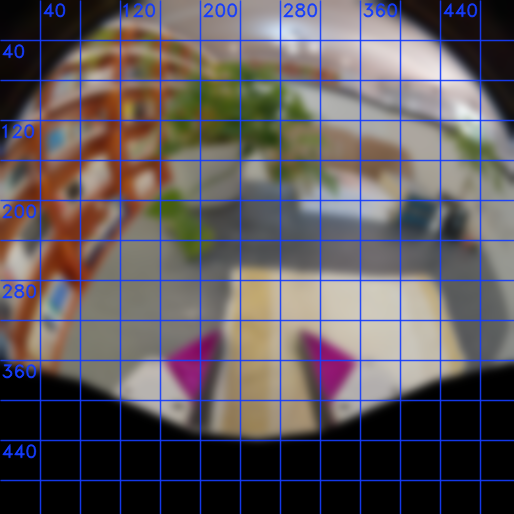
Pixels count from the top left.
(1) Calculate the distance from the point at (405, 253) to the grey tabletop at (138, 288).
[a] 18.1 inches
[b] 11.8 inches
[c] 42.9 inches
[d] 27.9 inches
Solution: [a]
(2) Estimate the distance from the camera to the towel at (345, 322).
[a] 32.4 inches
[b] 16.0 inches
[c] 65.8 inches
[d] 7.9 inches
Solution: [d]
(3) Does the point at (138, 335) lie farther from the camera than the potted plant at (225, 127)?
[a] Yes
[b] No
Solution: [b]
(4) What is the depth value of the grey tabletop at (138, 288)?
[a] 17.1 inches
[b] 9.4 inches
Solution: [b]
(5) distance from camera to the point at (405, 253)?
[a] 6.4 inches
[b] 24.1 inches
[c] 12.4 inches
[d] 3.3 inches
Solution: [c]
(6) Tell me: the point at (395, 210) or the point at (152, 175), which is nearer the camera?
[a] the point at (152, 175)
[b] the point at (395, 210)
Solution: [b]
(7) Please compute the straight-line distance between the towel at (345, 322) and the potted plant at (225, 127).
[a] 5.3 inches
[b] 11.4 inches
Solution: [b]
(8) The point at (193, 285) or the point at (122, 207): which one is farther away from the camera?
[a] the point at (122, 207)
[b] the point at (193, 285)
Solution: [a]
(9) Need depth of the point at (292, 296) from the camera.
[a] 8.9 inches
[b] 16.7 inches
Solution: [a]
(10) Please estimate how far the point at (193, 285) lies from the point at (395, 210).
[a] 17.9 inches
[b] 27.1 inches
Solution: [a]
